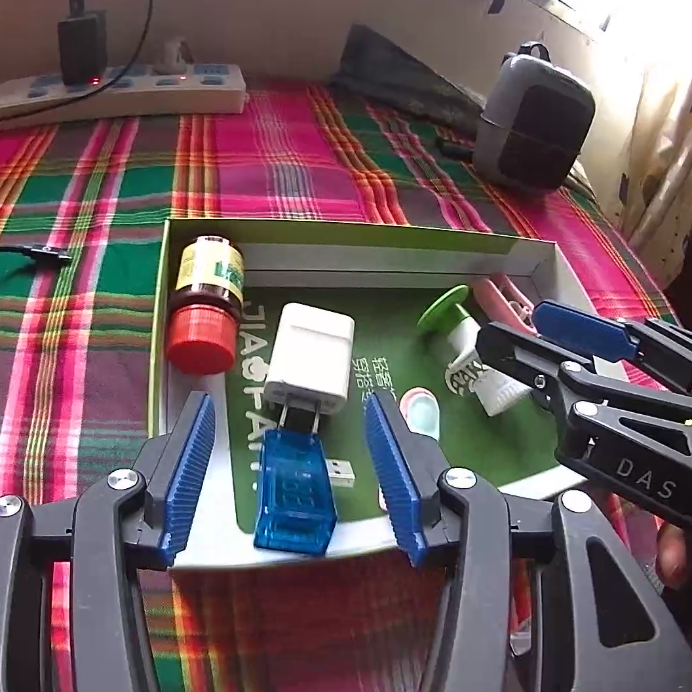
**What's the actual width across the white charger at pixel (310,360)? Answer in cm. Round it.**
3 cm.

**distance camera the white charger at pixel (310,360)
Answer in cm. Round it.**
16 cm.

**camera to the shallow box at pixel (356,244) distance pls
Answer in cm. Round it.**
21 cm.

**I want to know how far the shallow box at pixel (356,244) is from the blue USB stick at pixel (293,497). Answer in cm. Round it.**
14 cm.

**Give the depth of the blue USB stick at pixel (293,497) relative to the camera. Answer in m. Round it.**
0.11 m.

